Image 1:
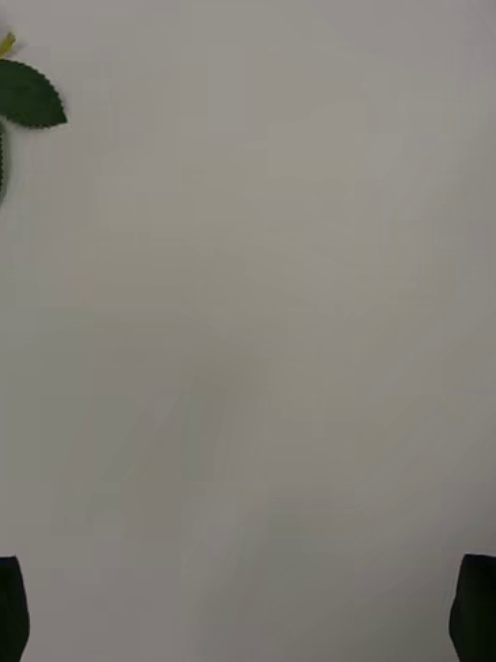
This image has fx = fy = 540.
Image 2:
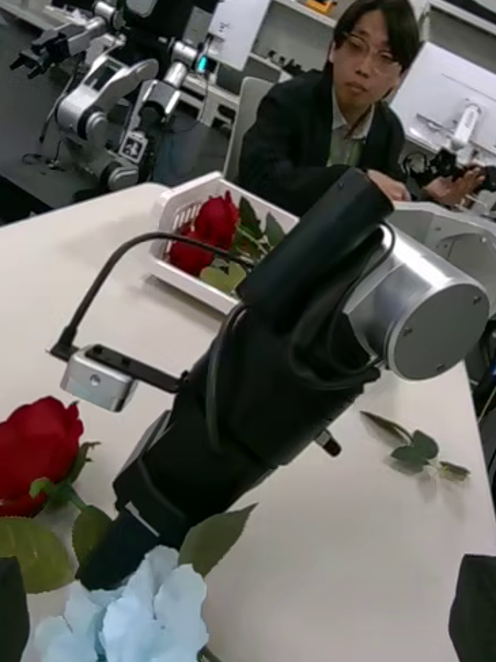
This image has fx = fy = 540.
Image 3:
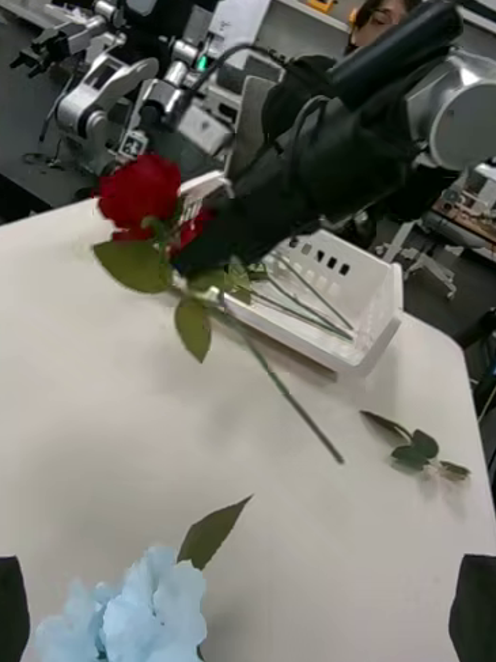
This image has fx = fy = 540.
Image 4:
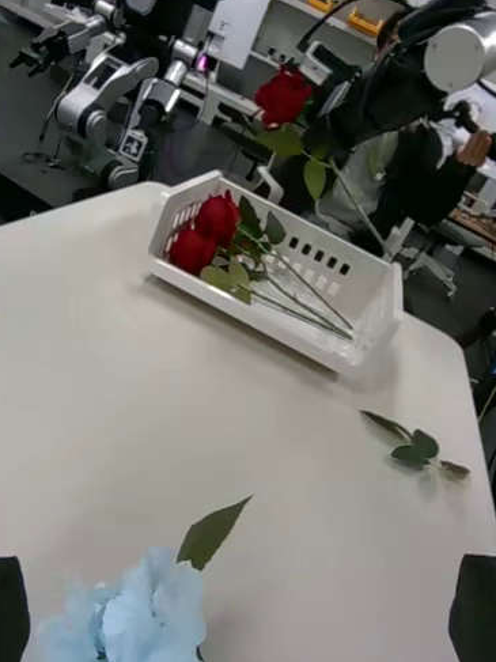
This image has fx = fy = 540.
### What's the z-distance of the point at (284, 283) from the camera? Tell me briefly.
Depth: 91.8 centimetres.

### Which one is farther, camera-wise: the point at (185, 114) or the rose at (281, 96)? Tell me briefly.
The point at (185, 114) is the farther one.

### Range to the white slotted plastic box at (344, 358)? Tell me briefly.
71.9 centimetres.

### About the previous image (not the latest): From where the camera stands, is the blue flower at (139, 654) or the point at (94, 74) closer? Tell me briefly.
It's the blue flower at (139, 654).

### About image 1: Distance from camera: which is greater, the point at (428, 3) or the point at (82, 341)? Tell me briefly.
Looks like the point at (428, 3).

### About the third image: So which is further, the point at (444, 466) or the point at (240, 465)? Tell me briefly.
The farther one is the point at (444, 466).

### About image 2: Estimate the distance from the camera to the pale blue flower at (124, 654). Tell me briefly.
23.4 centimetres, roughly.

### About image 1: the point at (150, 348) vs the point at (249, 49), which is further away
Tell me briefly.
That would be the point at (249, 49).

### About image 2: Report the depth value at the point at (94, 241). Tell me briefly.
Roughly 79.1 centimetres.

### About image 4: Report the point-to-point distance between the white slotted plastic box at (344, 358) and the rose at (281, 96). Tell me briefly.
roughly 36.3 centimetres

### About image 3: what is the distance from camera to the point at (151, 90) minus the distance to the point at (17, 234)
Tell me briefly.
129.2 centimetres more distance.

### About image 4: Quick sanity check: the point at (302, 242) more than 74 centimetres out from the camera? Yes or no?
yes

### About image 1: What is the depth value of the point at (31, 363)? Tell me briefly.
Roughly 22.0 centimetres.

